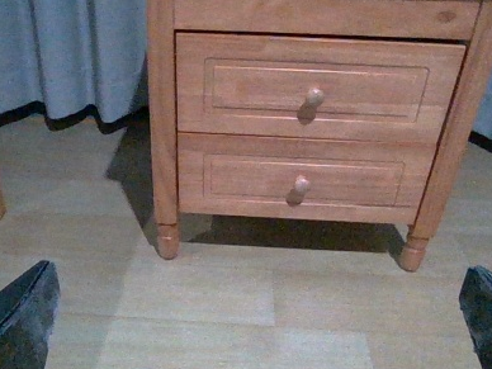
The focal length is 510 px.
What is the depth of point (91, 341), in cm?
70.6
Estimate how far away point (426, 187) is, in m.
0.722
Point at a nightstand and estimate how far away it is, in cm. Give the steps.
Location: (321, 56)
Opposite edges: (149, 86), (478, 103)
Size in pixels = √((478 − 149)² + (103 − 86)²) = 329 px
Real size ≈ 42.6 cm
Distance from the camera = focal length × real size / size in pixels = 510 × 42.6 / 329 = 66.0 cm
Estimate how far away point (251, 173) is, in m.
0.731
